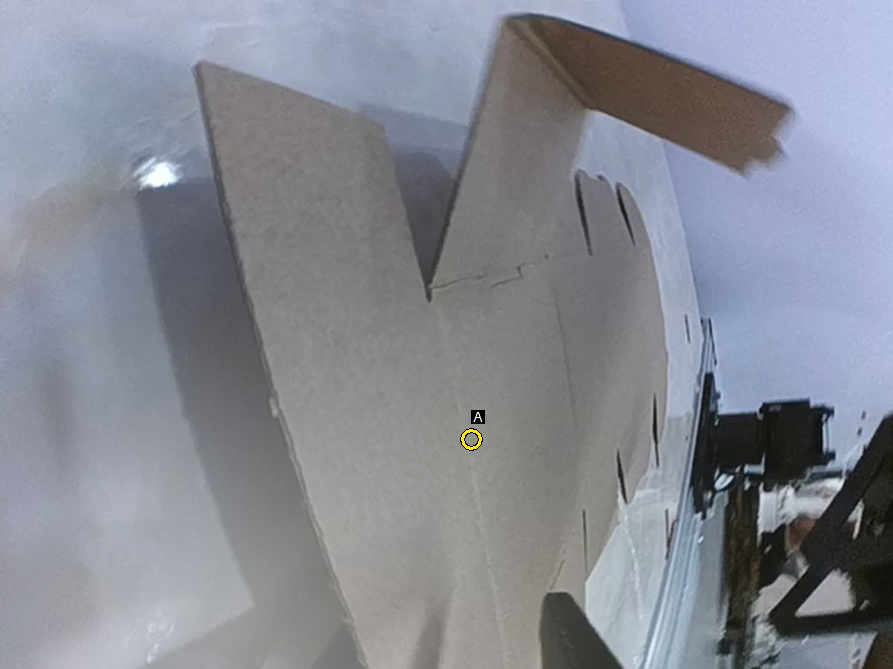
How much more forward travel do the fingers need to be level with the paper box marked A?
Roughly 0.056 m.
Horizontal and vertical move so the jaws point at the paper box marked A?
Right: 0.003 m, then up: 0.002 m.
